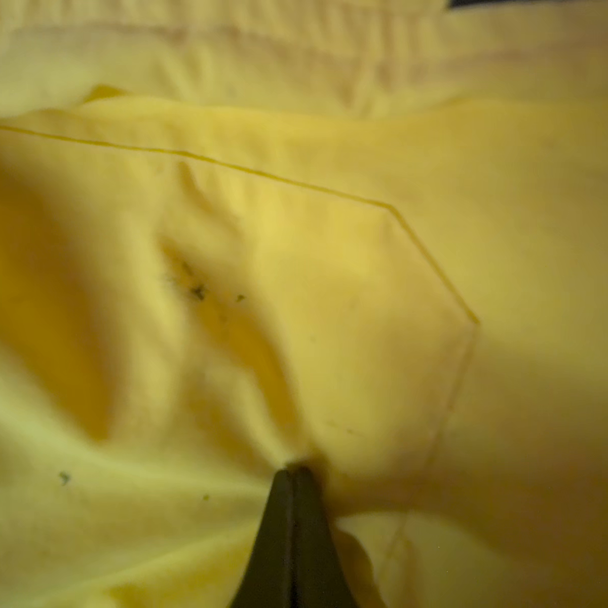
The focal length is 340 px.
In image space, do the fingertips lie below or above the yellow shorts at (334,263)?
In the picture, the fingertips are below the yellow shorts at (334,263).
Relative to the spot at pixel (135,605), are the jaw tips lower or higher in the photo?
The jaw tips are higher in the photo.
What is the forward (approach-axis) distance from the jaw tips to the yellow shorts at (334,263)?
Still 20 mm.
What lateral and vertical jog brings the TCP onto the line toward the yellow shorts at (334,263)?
About 13 mm to the right and 55 mm up.
